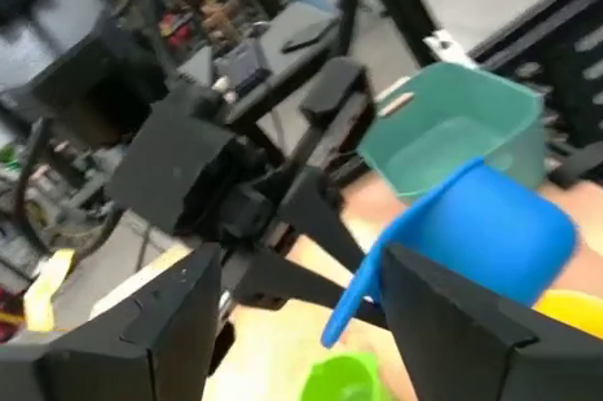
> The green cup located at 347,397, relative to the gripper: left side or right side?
right
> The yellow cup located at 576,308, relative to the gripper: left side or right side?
right
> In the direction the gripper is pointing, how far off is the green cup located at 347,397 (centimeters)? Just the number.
17.1
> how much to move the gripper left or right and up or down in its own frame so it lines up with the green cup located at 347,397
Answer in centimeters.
right: 6.2, down: 22.0
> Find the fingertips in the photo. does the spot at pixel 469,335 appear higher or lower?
Lower
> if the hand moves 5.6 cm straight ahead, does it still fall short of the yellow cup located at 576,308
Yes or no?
Yes
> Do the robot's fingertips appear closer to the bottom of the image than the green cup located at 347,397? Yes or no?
No
